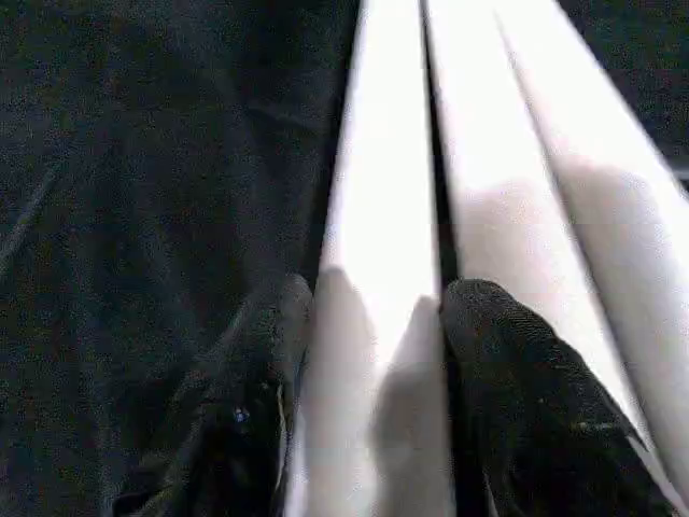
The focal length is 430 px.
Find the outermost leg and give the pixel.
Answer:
(376, 214)

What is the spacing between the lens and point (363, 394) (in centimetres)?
9.8
